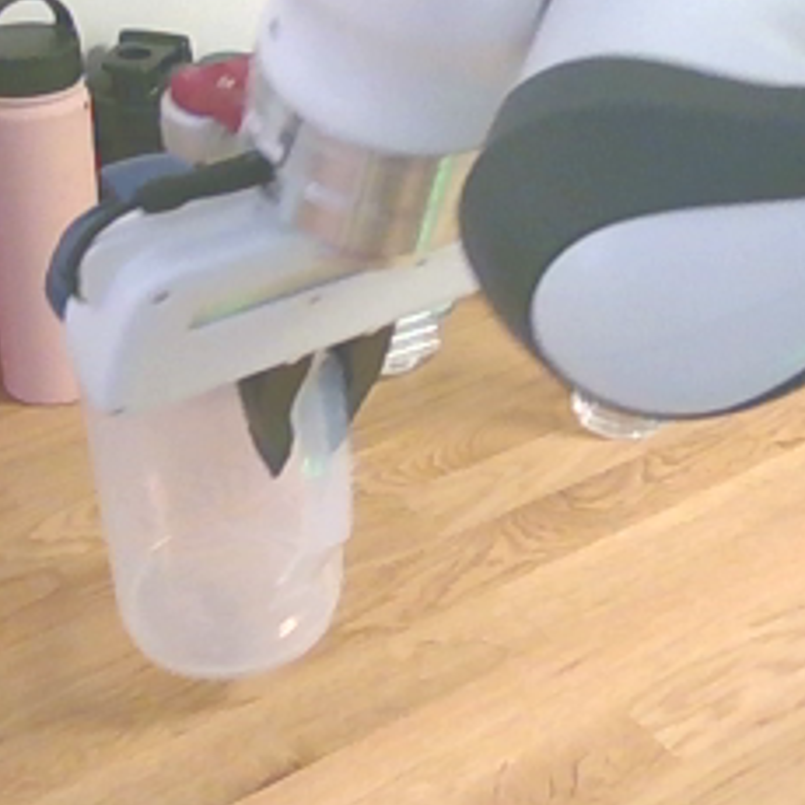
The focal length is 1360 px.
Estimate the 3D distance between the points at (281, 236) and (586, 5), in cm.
14.5
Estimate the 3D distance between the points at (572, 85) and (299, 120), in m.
0.122
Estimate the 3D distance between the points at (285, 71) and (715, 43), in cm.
14.7
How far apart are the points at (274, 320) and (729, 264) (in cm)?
21.9
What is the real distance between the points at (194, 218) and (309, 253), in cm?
4.3
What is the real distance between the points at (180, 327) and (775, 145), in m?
0.231
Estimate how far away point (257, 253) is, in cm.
44.2
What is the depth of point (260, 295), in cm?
46.5
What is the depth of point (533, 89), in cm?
32.8
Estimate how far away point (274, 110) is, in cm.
42.0
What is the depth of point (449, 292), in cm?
52.7
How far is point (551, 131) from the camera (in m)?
0.306
